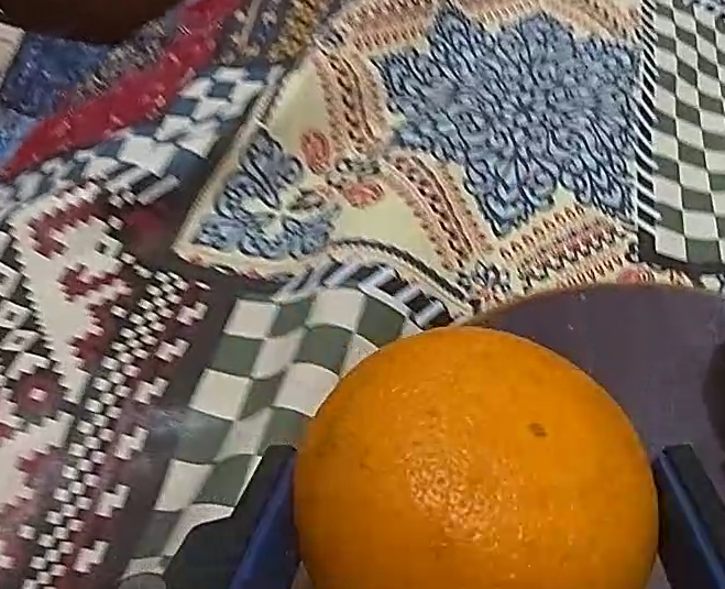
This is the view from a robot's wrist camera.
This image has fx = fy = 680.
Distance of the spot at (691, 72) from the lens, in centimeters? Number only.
30.4
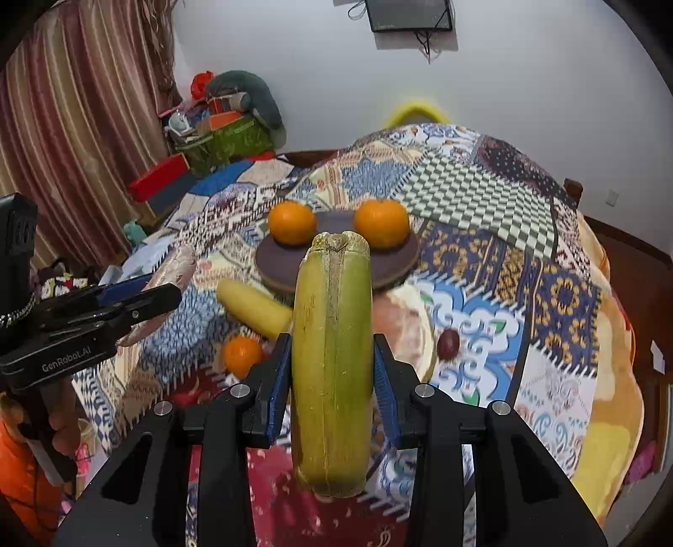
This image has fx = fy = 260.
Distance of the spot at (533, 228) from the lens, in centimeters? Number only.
27.3
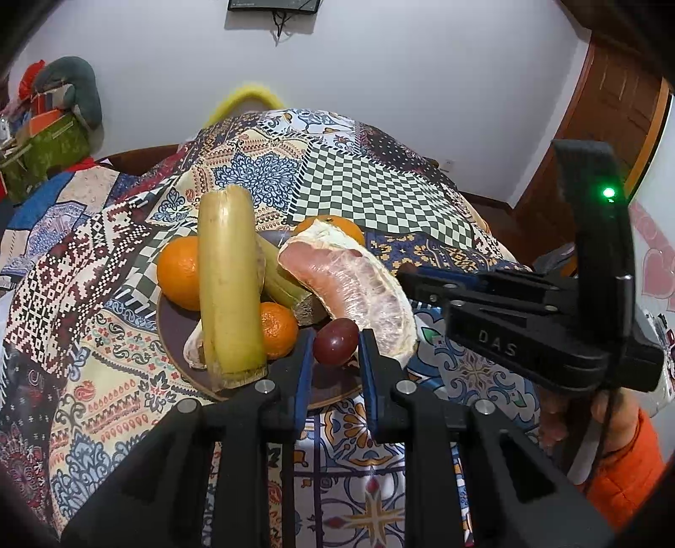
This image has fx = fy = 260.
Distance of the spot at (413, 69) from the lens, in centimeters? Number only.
102.0
